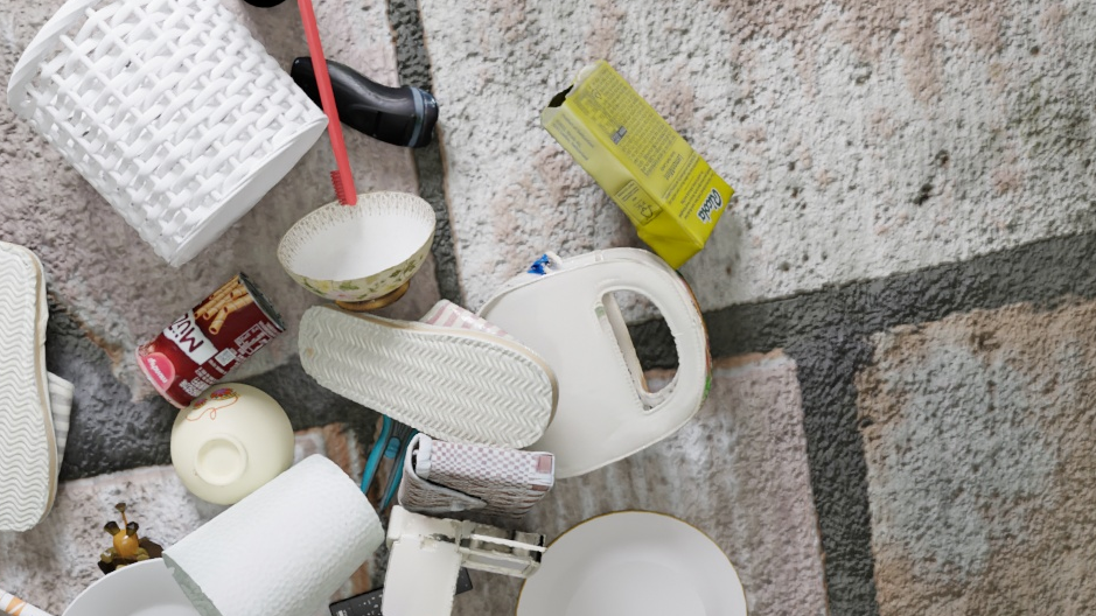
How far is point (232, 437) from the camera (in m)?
0.956
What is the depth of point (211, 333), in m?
0.944
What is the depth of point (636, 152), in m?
0.921
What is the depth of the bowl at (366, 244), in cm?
95.5
